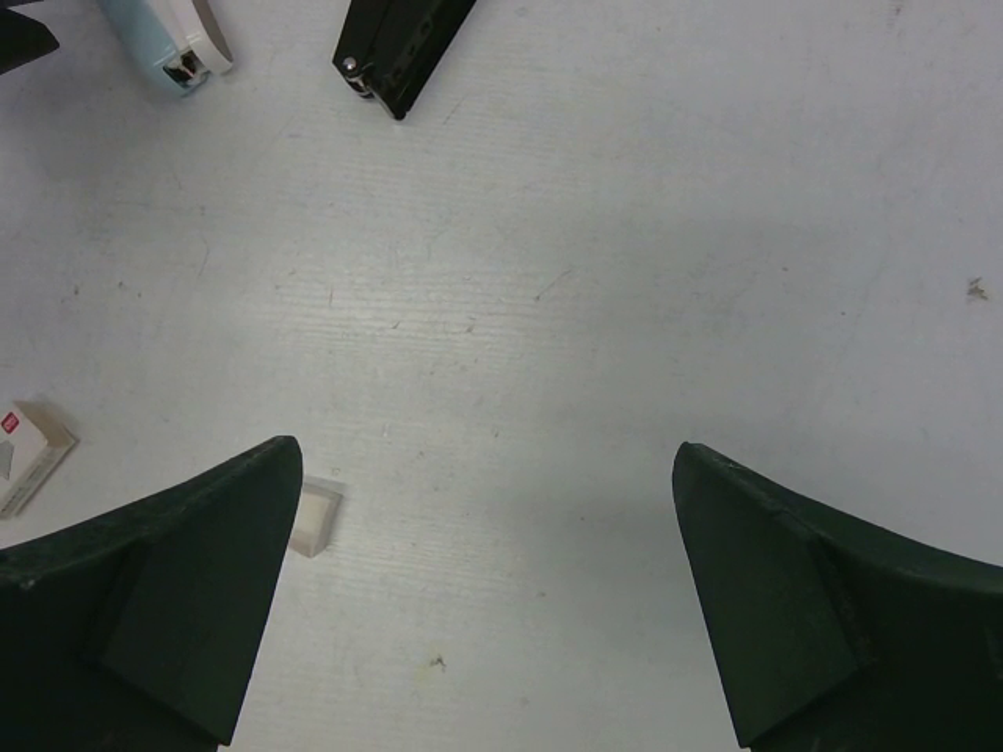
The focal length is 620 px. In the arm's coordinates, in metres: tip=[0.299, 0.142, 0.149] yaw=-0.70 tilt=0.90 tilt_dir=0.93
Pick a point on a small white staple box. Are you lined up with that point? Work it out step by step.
Small white staple box: pixel (36, 439)
Going straight down, the gripper lands at: (511, 422)
Gap right in the image ≈ -0.227 m
Gap up in the image ≈ -0.010 m
Image right, in the arm's axes = (cos(yaw), sin(yaw)) = (cos(-0.70), sin(-0.70)) = (0.765, -0.644)
Image up, in the arm's axes = (-sin(yaw), cos(yaw)) = (0.644, 0.765)
Move = gap right × image right + gap up × image up = -0.227 × (0.765, -0.644) + (-0.010) × (0.644, 0.765) = (-0.180, 0.139) m
Target = tip + move = (0.299, 0.142) + (-0.180, 0.139) = (0.119, 0.281) m
Distance to move = √((-0.180)² + 0.139²) = 0.227 m
Lined up (within 0.02 m)? 0.227 ≥ 0.02, so no
